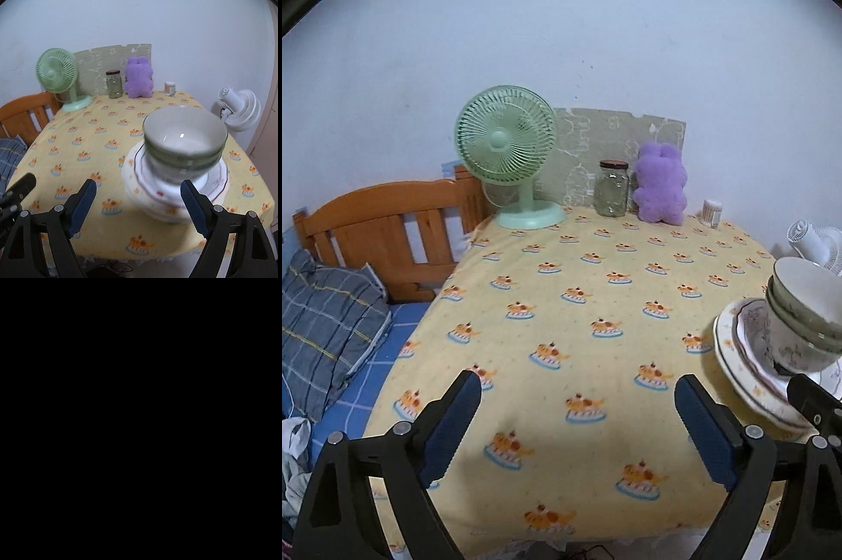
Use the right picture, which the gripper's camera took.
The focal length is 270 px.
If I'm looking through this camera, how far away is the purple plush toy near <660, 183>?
592 mm
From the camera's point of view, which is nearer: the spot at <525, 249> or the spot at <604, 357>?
the spot at <604, 357>
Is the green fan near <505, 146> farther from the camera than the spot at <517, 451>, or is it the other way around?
the green fan near <505, 146>
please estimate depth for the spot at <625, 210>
662 mm
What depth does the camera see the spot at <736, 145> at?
590 mm
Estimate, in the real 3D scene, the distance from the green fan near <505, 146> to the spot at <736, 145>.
654 mm
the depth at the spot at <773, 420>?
156 mm
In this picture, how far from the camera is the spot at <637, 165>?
624 mm
